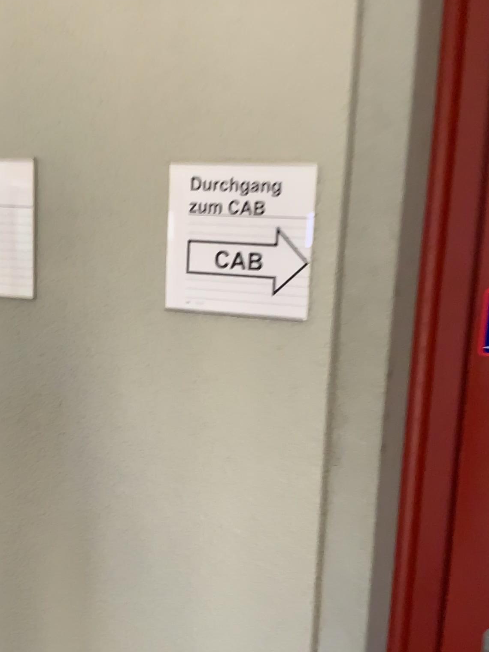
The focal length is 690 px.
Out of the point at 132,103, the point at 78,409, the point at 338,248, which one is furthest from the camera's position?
the point at 78,409

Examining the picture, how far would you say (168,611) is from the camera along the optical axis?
3.47ft

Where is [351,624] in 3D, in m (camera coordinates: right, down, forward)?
(0.15, 0.41, 0.93)

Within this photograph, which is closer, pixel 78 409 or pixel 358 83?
pixel 358 83

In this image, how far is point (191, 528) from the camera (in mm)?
1034

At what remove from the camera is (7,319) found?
1091mm

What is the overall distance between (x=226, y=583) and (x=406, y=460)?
326 mm

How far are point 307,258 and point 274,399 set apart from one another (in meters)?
0.20

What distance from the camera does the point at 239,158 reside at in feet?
3.15

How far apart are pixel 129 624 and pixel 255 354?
1.60 ft

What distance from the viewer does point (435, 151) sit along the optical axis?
96 centimetres

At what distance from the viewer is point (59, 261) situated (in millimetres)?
1054

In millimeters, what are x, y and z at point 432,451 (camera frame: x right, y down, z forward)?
(273, 182, 1006)

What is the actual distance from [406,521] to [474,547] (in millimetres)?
97

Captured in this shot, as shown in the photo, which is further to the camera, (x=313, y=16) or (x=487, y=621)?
(x=487, y=621)

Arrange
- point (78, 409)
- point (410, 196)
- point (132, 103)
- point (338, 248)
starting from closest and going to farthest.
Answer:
point (410, 196), point (338, 248), point (132, 103), point (78, 409)

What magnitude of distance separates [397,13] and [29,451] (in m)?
0.82

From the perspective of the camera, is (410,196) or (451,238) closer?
(410,196)

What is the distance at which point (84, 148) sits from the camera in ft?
3.36

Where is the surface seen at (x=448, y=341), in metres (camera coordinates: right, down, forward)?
(0.29, 0.02, 0.98)

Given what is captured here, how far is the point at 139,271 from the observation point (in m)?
1.02

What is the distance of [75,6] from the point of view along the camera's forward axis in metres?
1.01

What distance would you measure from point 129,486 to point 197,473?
0.38 feet
